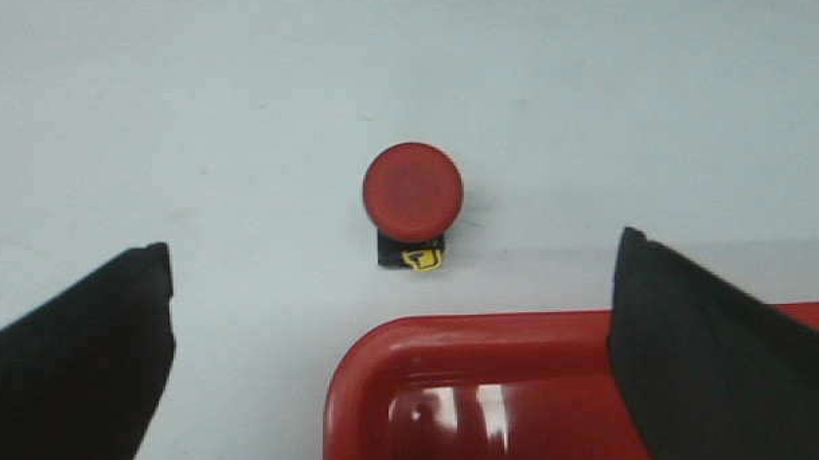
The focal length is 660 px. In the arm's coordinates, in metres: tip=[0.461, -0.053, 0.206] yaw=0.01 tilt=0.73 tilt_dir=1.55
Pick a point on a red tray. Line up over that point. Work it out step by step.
Red tray: at (363, 381)
Going straight down, the gripper lands at: (361, 364)
Gap right in the image ≈ 0.001 m
Gap up in the image ≈ -0.006 m
Image right, in the arm's axes = (cos(yaw), sin(yaw)) = (cos(0.01), sin(0.01)) = (1.000, 0.010)
Image up, in the arm's axes = (-sin(yaw), cos(yaw)) = (-0.010, 1.000)
Move = gap right * image right + gap up * image up = 0.001 * (1.000, 0.010) + (-0.006) * (-0.010, 1.000) = (0.001, -0.006) m
Target = tip + move = (0.461, -0.053) + (0.001, -0.006) = (0.462, -0.059) m
Length of the move = sqrt(0.001^2 + (-0.006)^2) = 0.006 m
Lined up before moving (within 0.02 m)? 0.006 < 0.02, so yes
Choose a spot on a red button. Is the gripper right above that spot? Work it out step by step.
Red button: at (414, 191)
Going straight down, the gripper lands at: (361, 364)
Gap right in the image ≈ 0.016 m
Gap up in the image ≈ 0.056 m
Image right, in the arm's axes = (cos(yaw), sin(yaw)) = (cos(0.01), sin(0.01)) = (1.000, 0.010)
Image up, in the arm's axes = (-sin(yaw), cos(yaw)) = (-0.010, 1.000)
Move = gap right * image right + gap up * image up = 0.016 * (1.000, 0.010) + 0.056 * (-0.010, 1.000) = (0.015, 0.056) m
Target = tip + move = (0.461, -0.053) + (0.015, 0.056) = (0.476, 0.003) m
Length of the move = sqrt(0.015^2 + 0.056^2) = 0.058 m
Lined up (within 0.02 m)? 0.058 >= 0.02, so no
